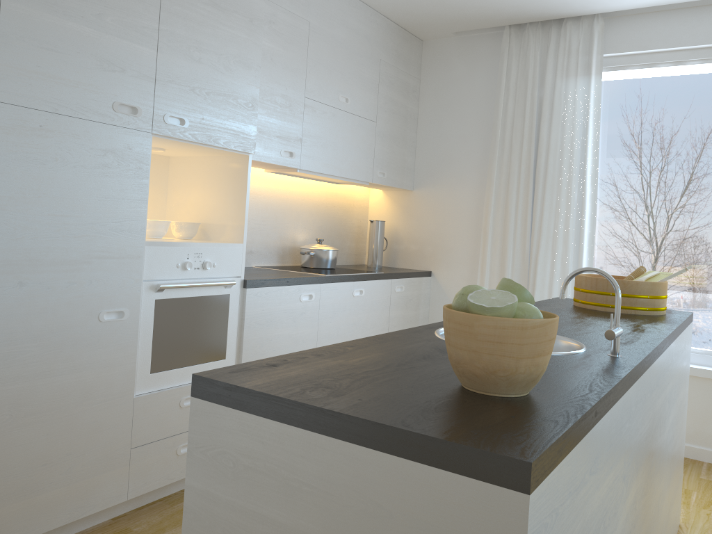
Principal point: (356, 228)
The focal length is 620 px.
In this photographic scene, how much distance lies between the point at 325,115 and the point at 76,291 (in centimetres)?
195

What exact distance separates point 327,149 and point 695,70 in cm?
232

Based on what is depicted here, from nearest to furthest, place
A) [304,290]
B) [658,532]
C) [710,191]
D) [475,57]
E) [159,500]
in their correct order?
[658,532]
[159,500]
[304,290]
[710,191]
[475,57]

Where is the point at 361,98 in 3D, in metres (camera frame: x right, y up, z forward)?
(0.04, 0.85, 4.05)

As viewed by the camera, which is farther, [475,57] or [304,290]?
[475,57]

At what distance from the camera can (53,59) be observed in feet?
6.81

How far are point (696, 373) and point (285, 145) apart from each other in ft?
8.94

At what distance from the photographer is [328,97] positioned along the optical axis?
3.74 metres

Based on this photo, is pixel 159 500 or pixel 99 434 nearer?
pixel 99 434

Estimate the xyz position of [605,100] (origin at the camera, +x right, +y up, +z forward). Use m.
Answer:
(1.65, 0.84, 4.07)

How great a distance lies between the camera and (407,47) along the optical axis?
4532mm

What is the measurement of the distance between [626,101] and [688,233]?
929mm

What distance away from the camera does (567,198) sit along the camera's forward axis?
4.00 metres

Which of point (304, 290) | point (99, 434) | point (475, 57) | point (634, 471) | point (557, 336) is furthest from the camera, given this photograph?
point (475, 57)

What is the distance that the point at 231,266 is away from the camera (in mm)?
2867

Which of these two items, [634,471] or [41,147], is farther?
[41,147]

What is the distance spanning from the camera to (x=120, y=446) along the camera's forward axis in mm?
2382

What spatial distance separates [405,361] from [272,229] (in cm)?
275

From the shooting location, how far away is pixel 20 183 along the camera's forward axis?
201 centimetres

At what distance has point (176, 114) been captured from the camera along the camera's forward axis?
252 cm

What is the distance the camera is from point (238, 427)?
3.34ft

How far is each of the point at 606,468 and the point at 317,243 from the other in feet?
9.97

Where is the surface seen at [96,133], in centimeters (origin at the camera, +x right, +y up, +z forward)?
(-94, 34, 223)
